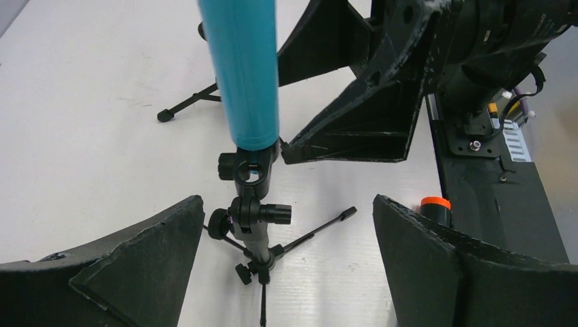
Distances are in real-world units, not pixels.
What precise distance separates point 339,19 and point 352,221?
0.744 feet

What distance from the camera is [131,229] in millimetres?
97

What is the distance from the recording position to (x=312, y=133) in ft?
0.607

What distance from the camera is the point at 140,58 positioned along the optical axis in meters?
0.477

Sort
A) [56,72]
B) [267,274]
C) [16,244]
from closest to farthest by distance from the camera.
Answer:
1. [267,274]
2. [16,244]
3. [56,72]

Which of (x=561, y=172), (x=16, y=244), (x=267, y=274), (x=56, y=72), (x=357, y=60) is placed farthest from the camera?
(x=56, y=72)

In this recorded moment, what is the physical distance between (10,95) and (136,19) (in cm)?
22.8

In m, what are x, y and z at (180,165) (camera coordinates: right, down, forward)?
(-0.149, -0.002, 0.390)

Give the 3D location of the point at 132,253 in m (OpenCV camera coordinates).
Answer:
(-0.045, 0.024, 0.082)

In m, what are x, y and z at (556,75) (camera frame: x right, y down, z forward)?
(0.437, -0.151, 0.483)

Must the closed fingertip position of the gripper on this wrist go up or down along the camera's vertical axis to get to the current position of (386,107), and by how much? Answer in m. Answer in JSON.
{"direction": "up", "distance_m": 0.054}

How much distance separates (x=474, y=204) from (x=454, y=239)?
1.115 ft

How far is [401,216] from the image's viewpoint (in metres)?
0.113

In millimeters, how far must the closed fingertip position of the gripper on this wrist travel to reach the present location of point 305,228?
215

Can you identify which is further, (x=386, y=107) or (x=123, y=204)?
(x=123, y=204)

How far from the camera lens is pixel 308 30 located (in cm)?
23.4

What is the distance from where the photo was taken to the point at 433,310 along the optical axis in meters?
0.087

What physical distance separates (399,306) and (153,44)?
534 millimetres

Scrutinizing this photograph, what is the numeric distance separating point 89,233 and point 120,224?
3.6 cm

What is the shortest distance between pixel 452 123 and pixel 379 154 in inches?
11.41

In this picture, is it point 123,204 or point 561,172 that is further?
point 561,172

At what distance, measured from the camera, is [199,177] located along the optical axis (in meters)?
0.383

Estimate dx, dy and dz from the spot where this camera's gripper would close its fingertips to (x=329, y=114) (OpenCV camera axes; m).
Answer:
(0.023, -0.050, 0.027)

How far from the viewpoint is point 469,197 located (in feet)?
1.244

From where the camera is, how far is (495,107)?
409 mm

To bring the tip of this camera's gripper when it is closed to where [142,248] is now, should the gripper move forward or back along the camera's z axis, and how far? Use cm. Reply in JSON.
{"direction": "back", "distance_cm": 6.2}

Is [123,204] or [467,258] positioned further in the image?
[123,204]
